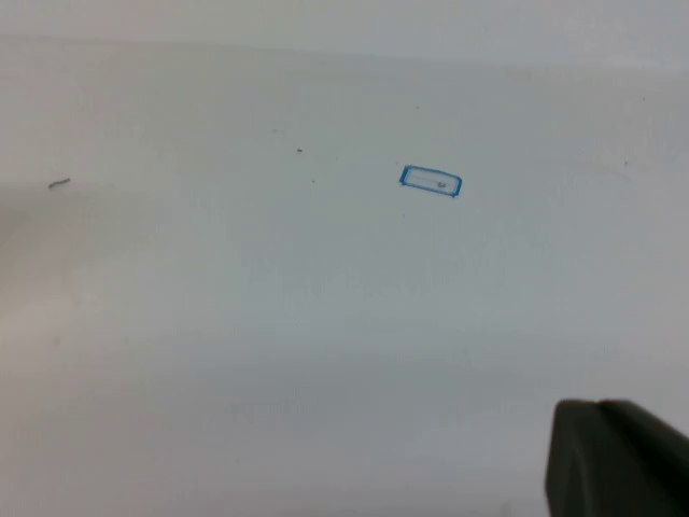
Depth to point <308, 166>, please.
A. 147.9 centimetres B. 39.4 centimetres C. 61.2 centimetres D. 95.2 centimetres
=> B
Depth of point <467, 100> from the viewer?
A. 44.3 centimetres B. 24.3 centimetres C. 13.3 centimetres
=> A
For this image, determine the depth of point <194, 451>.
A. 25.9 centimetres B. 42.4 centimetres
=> A
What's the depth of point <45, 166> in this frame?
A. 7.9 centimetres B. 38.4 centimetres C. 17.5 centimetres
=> B
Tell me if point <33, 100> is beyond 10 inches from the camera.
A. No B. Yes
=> B
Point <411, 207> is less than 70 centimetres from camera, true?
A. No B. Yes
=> B
